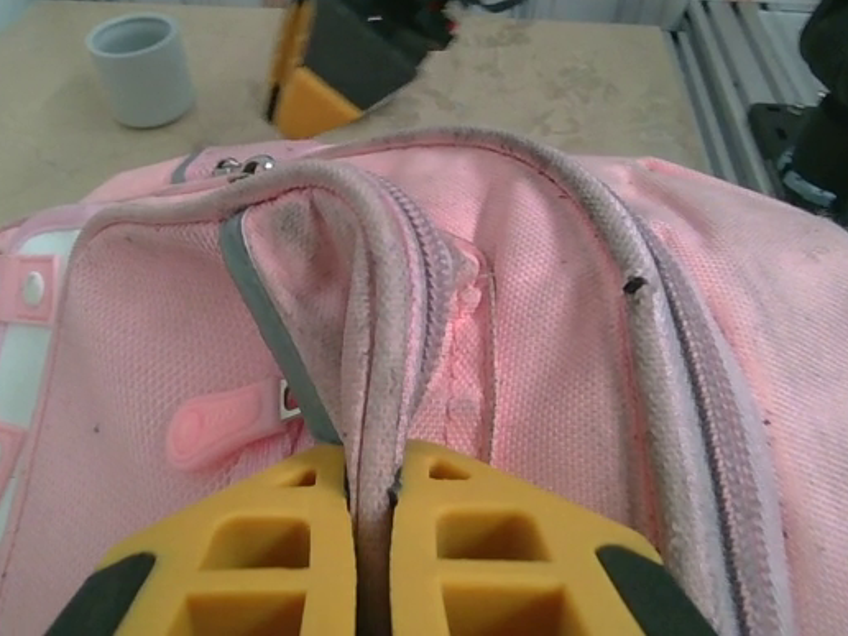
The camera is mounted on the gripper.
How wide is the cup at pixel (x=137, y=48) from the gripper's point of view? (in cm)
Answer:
I'd say 7.2 centimetres.
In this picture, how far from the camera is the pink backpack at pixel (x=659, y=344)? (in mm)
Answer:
Roughly 99 millimetres from the viewpoint.
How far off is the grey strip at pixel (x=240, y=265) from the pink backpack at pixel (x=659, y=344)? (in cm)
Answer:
7.4 centimetres or so.
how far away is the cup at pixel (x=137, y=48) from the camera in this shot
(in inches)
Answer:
Depth: 21.9 inches.
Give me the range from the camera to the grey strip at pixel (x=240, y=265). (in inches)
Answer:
I'd estimate 4.9 inches.
